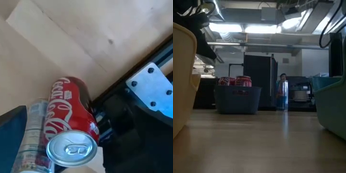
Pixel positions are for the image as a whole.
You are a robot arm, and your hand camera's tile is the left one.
gripper translation to the silver can at (34,140) ... left by 2.2 in, then down by 3.2 in, then forward by 2.8 in
remaining TCP advance to the red can at (69,122) ... 1.7 in
gripper aim correction toward the red can at (69,122) ... left by 0.3 in, then down by 1.5 in
